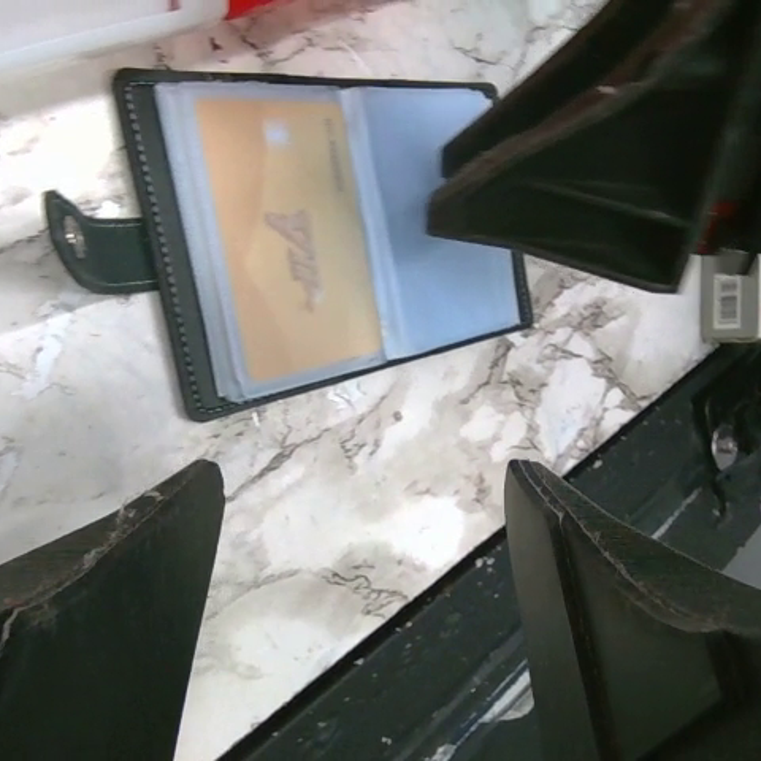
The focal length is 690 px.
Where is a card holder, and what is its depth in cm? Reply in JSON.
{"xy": [292, 262], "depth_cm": 23.3}
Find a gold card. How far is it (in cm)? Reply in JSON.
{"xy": [273, 141], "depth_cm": 22.7}
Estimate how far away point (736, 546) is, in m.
0.442
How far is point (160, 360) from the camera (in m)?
0.205
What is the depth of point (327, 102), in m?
0.240
